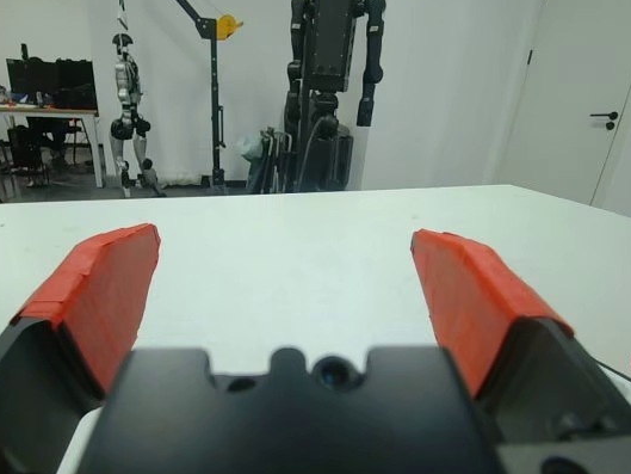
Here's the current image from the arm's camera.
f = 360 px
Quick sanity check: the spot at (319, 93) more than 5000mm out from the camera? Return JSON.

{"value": false}

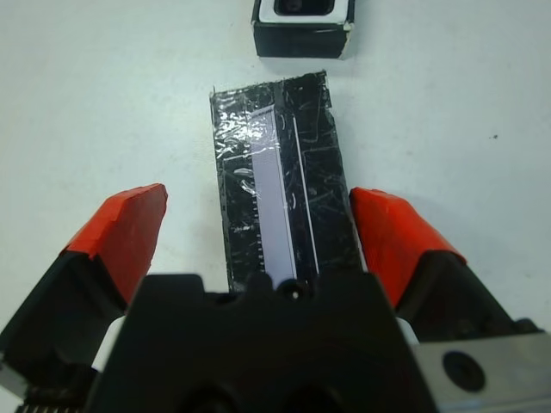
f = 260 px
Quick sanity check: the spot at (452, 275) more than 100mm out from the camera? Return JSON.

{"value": false}

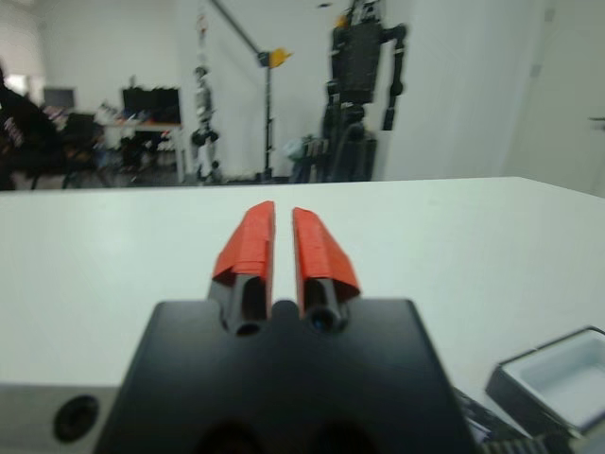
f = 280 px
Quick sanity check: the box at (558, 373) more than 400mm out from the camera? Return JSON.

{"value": false}

